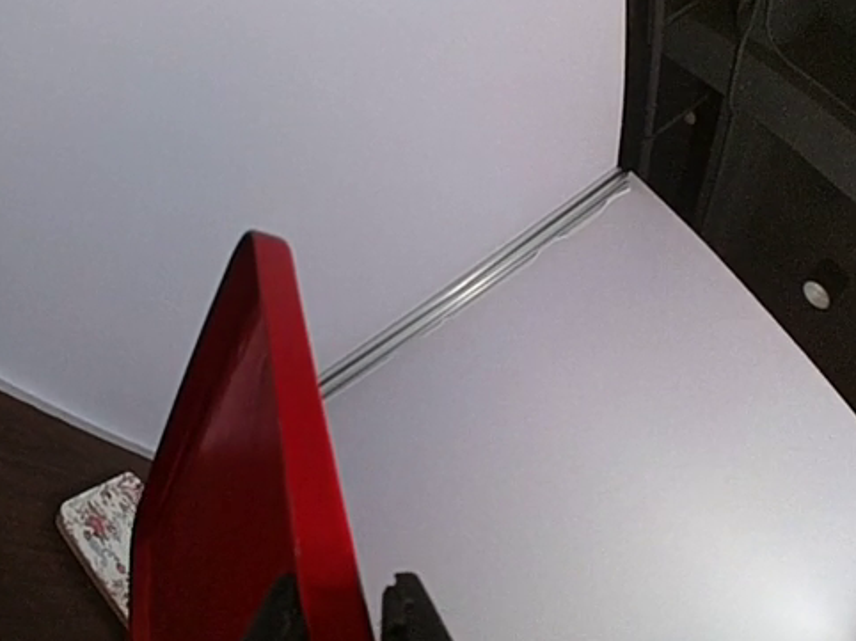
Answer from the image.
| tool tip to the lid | 5.7 cm |
